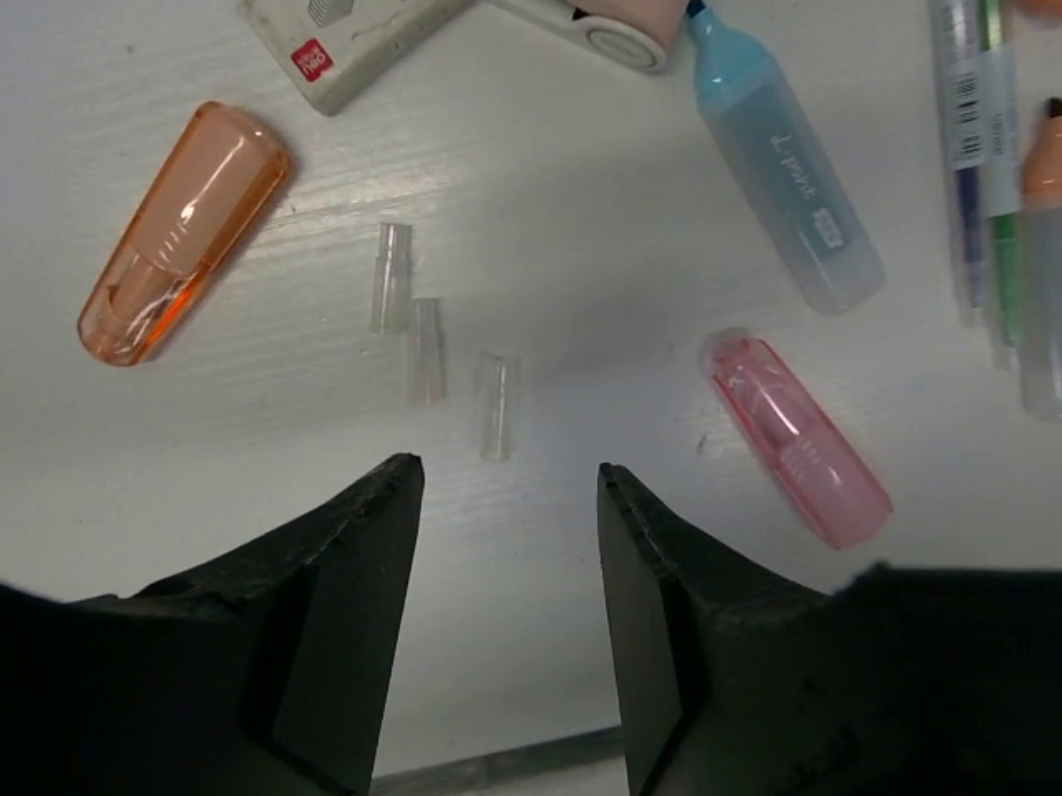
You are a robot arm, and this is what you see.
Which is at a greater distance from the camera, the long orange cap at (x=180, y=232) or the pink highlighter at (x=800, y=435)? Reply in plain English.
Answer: The pink highlighter, I'd say.
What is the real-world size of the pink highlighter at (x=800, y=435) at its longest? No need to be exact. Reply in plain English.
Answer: About 9cm.
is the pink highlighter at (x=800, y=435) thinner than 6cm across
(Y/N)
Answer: Y
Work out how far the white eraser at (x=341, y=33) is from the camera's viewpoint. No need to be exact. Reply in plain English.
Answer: The depth is 17cm.
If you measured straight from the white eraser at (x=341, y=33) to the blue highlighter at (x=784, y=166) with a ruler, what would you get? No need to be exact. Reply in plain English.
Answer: Somewhere around 13cm.
